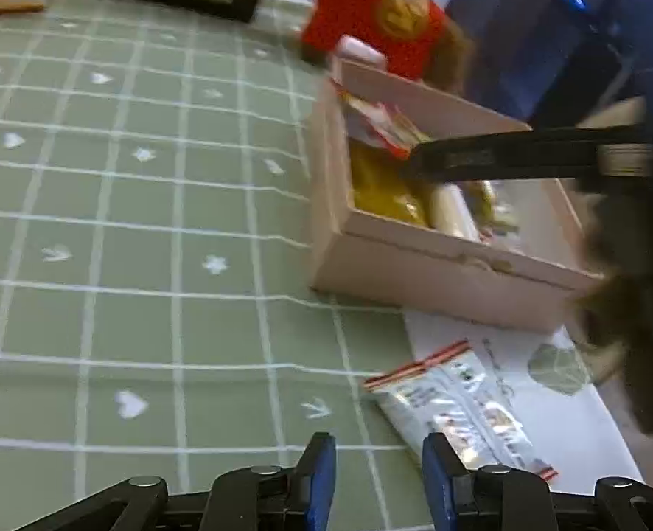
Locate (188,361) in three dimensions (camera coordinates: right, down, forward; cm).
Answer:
(-7.5, 5.0, 28.7)

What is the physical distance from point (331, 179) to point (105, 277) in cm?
15.2

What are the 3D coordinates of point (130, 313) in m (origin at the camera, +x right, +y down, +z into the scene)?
(-0.110, 0.025, 0.293)

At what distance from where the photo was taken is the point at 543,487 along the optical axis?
0.088m

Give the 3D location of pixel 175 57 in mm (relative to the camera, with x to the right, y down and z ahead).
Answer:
(-144, -196, 479)

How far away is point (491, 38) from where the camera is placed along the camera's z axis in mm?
2925

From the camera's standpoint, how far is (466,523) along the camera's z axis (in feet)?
0.301

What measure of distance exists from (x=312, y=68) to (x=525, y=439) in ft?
1.370

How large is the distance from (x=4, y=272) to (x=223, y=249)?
139 millimetres

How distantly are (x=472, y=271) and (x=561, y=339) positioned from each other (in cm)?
11.8

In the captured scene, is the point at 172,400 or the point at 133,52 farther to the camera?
the point at 133,52

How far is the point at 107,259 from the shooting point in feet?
1.021

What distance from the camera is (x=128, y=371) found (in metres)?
0.270

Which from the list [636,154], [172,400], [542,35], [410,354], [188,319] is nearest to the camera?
[636,154]

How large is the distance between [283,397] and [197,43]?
0.382 m

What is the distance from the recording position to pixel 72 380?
254 mm

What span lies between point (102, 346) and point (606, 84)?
2343mm

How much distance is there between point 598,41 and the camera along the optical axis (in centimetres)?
189.4

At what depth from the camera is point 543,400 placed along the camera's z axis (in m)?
0.353

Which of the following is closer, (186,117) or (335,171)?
(335,171)

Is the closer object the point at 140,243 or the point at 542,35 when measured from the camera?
the point at 140,243

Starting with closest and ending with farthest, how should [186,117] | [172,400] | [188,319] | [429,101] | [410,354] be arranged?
1. [172,400]
2. [188,319]
3. [410,354]
4. [186,117]
5. [429,101]

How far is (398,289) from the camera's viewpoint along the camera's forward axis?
35.7 centimetres
